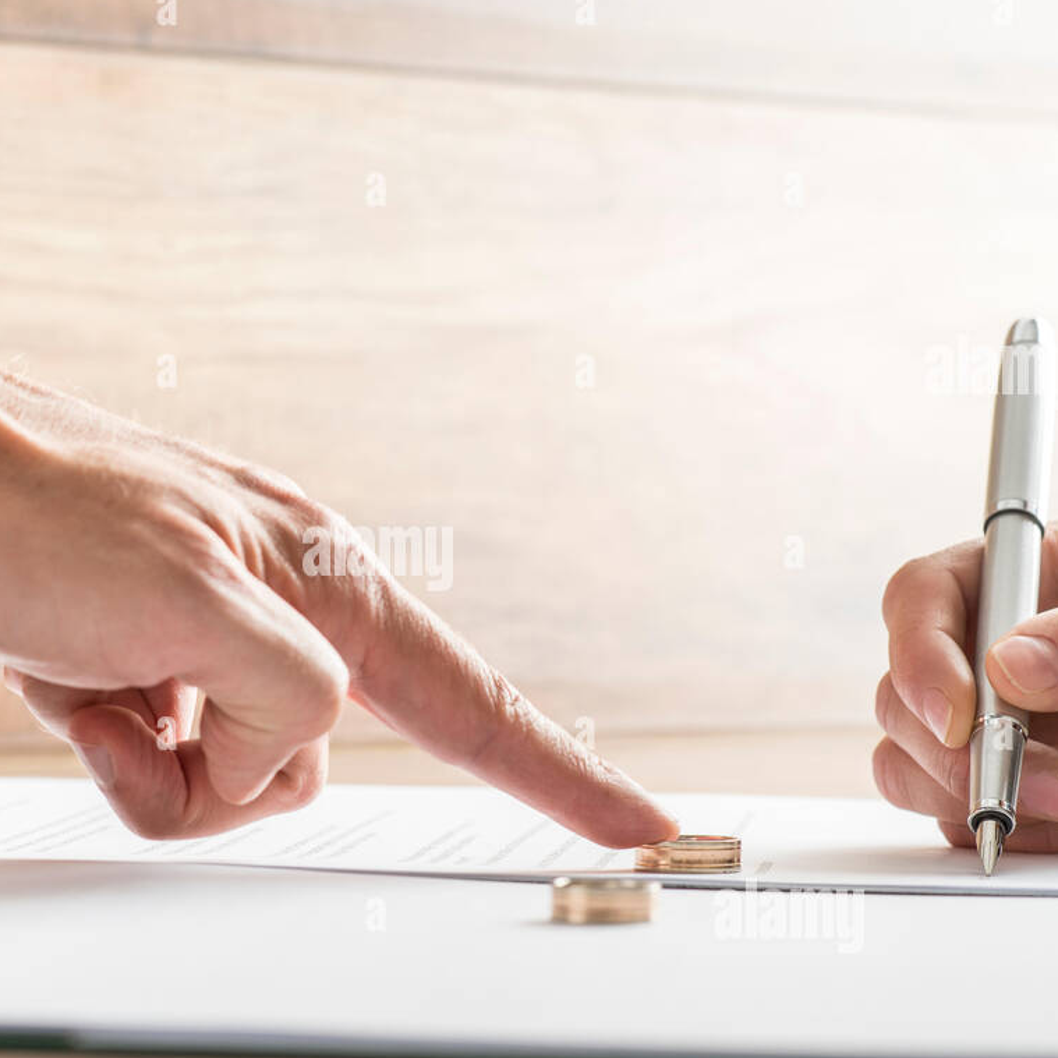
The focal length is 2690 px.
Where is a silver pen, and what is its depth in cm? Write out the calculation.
Pixel: (1012, 568)
Opposite edges: (986, 873), (1035, 318)
Apparent size = sqrt((1035 - 986)^2 + (873 - 318)^2) = 557 px
Physical size ≈ 11.7 cm
Depth = focal length * physical size / apparent size = 2690 * 11.7 / 557 = 56.5 cm
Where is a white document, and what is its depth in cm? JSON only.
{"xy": [360, 831], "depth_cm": 57.3}
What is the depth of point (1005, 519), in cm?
57.0
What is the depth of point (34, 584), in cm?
47.7
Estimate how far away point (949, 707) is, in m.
0.542
